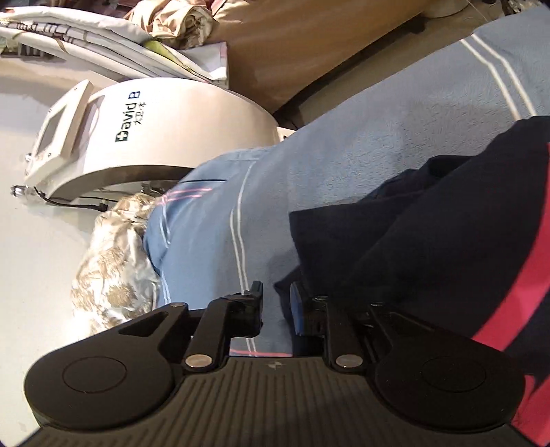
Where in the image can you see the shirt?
(430, 241)

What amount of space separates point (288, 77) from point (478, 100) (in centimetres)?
89.9

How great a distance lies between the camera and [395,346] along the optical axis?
0.194 feet

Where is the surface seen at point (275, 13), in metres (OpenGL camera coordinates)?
(-0.006, 0.646, -0.576)

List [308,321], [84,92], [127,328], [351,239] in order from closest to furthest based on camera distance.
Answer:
[127,328]
[308,321]
[351,239]
[84,92]

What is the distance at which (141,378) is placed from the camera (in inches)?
1.84

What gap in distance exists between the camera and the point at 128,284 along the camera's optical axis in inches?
19.90

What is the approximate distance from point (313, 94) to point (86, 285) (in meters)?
1.051

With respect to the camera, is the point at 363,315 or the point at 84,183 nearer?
the point at 363,315

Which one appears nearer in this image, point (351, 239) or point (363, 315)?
point (363, 315)

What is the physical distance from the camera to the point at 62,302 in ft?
2.033

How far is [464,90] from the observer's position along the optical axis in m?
0.120

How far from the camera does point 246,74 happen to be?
2.737 feet

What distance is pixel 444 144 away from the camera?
0.433 feet

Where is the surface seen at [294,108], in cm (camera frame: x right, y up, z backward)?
(7.3, 52.1, -104.1)

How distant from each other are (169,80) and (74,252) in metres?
0.668

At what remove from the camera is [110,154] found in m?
0.555

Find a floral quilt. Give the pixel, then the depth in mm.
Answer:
(113, 268), 502 mm

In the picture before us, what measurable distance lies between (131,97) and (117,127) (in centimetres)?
11.4
